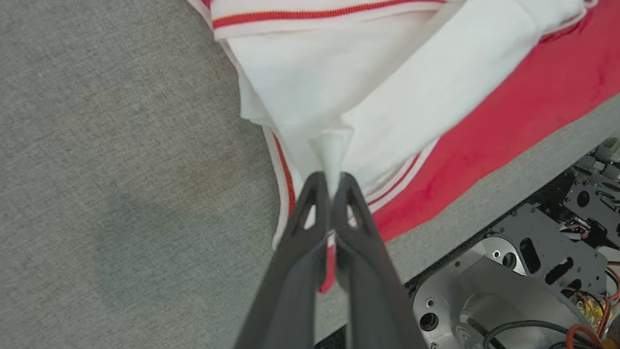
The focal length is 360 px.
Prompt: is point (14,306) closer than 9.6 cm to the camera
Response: no

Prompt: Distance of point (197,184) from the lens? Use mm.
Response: 179 mm

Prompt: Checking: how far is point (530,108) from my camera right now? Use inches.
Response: 8.8 in

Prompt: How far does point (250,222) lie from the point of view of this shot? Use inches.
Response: 7.5 in

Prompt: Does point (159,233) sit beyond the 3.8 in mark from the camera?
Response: yes

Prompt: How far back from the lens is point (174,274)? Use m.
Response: 0.186 m

